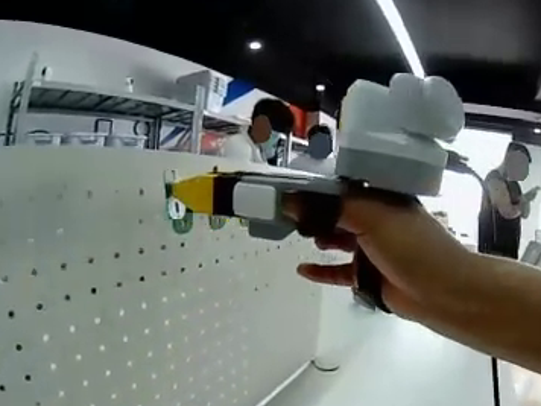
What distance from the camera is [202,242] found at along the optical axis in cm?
33.8

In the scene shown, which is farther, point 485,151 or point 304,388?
point 485,151

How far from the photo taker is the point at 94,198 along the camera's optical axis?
0.233 metres

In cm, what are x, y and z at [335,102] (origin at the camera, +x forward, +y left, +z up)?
(550.1, -108.6, 183.1)

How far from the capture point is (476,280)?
5.72 inches

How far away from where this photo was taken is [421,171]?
0.167 metres

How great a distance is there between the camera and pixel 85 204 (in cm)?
22.6

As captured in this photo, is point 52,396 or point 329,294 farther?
point 329,294

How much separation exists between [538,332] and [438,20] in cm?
349.6

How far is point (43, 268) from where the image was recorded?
19.4cm

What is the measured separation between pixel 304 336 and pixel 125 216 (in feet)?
1.411

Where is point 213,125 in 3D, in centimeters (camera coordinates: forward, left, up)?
(327.9, 60.0, 82.4)

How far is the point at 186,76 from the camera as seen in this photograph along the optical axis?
2915 mm

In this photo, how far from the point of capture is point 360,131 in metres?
0.171

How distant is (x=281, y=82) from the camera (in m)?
4.536

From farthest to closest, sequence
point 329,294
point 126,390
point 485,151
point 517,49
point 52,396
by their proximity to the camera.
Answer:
point 485,151, point 517,49, point 329,294, point 126,390, point 52,396

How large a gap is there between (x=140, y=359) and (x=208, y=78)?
2925 millimetres

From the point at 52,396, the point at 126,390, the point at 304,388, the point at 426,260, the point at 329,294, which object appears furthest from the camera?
the point at 329,294

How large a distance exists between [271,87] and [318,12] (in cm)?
160.3

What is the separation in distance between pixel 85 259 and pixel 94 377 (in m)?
0.104

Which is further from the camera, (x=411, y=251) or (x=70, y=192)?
(x=70, y=192)

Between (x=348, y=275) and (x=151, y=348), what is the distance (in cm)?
20.3

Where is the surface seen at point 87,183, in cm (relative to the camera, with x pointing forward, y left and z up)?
(22.7, 14.5, 2.3)
